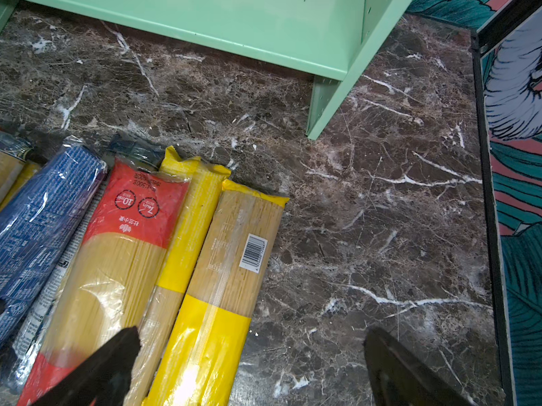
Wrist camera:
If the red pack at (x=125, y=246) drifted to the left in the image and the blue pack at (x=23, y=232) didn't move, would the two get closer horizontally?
Yes
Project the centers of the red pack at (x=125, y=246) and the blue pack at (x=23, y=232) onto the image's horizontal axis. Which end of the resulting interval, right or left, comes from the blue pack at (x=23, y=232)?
Left
